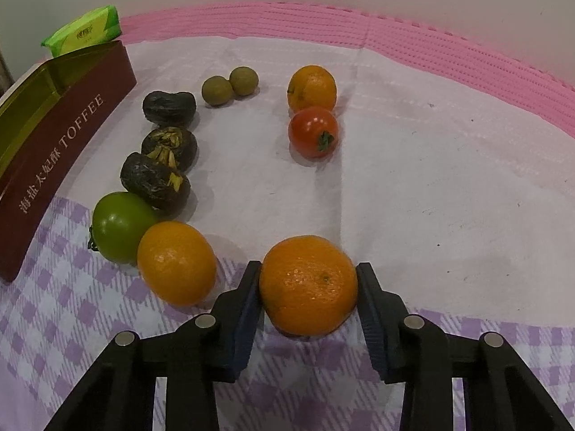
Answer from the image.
If I poke the green fruit at pixel (121, 216) on its left side, will it slide toward the centre of the photo?
yes
In an unmirrored copy of the camera image, which side of the green tissue pack would the large orange at pixel (308, 279) appear on: left or right?
right
To stop the red tomato at pixel (313, 131) from being pushed sideways into the green fruit at pixel (121, 216), which side of the red tomato at pixel (313, 131) should a stopper go on, left or right, as the camera sees it?
left
If depth is the z coordinate along the optical axis, pointing away from the lens, is the depth of the green fruit at pixel (121, 216) lower than that of the green tissue pack?
yes
If you edit the photo so the large orange at pixel (308, 279) and the green tissue pack trade places, would the large orange at pixel (308, 279) then be on the left or right of the green tissue pack?
left
If two balls were rolled at equal speed straight from the camera, one to the green tissue pack and one to the green fruit at pixel (121, 216), which object would be hit later, the green fruit at pixel (121, 216) or the green tissue pack?
the green tissue pack
